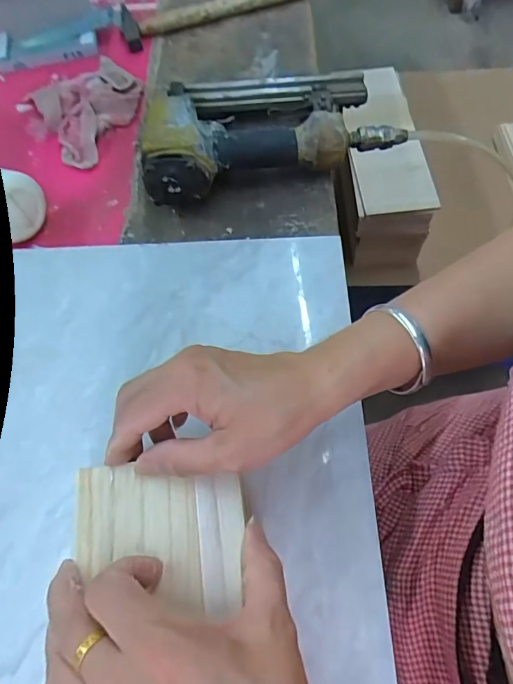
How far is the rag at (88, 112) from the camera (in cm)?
50.4
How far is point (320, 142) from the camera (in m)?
0.42
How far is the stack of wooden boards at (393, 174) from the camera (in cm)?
70.5
